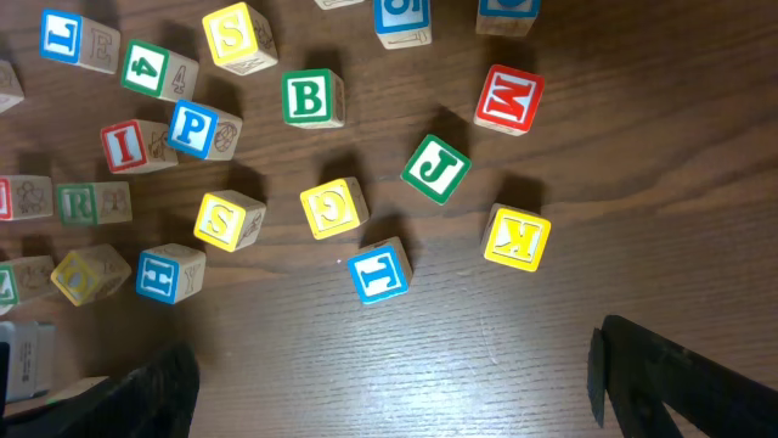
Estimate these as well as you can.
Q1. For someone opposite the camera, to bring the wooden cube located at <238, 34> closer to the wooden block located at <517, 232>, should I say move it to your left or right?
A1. Left

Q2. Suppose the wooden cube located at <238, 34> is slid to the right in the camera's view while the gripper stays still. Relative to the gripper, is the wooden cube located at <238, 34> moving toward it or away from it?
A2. Toward it

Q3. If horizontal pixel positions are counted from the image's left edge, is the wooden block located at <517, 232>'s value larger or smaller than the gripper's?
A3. Larger

